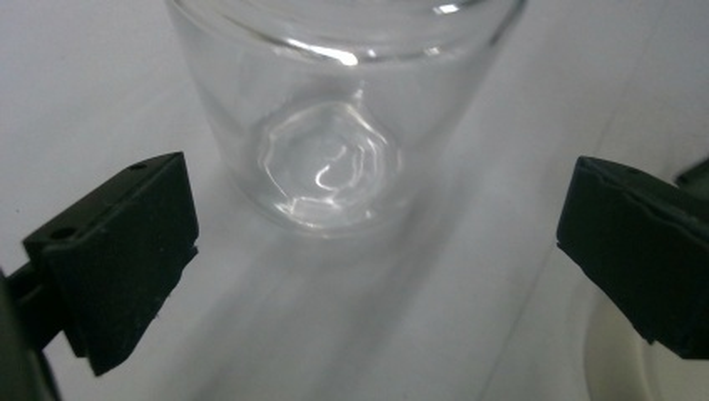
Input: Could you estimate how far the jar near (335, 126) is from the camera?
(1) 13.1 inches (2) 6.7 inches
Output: (2)
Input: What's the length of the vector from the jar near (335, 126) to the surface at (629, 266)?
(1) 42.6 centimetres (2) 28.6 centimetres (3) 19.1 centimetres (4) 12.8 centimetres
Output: (4)
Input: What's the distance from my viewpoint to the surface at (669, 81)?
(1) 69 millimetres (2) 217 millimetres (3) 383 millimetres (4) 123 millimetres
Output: (2)
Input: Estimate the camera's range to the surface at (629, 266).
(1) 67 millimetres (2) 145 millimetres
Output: (1)
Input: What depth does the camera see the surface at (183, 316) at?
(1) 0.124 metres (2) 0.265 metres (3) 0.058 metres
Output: (1)
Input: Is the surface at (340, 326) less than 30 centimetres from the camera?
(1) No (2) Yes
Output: (2)
